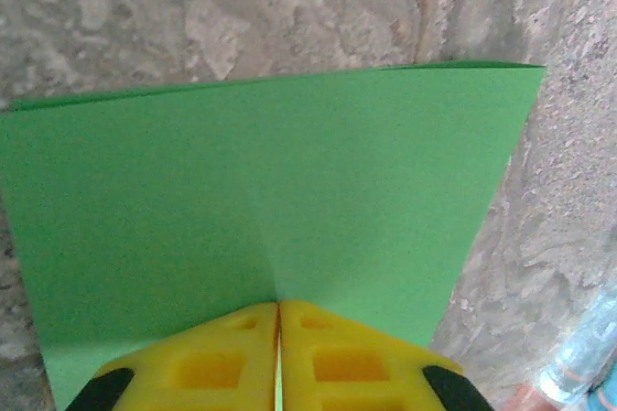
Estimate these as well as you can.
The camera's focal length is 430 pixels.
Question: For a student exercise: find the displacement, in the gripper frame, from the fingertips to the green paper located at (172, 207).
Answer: Should be 1.5 cm left, 3.8 cm up and 1.4 cm back.

